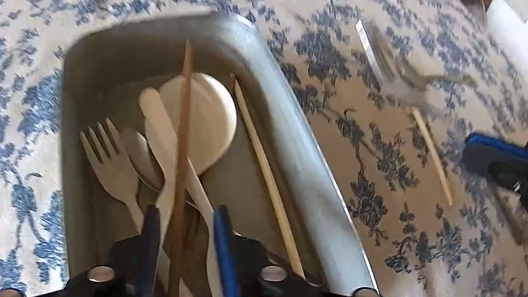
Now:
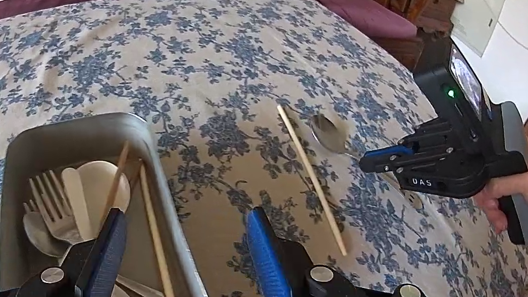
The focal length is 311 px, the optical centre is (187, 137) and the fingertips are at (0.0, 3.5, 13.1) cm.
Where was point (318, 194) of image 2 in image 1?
[422, 133]
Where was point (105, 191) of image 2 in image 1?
[201, 111]
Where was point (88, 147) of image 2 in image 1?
[169, 56]
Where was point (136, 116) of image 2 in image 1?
[231, 18]
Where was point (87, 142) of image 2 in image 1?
[169, 50]
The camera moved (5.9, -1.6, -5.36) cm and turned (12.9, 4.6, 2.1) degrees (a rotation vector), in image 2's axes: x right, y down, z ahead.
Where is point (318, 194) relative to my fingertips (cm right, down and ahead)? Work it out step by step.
In image 1: (422, 133)
Lens distortion: too large to triangulate
Depth ≈ 27.3 cm
Right of the camera ≈ 12.4 cm
Down from the camera ≈ 5.4 cm
From the fingertips = (right, down, depth) − fingertips = (12.4, 5.4, 27.3) − (0.0, 3.5, 13.1) = (12.4, 1.9, 14.2) cm
Between the fingers? no
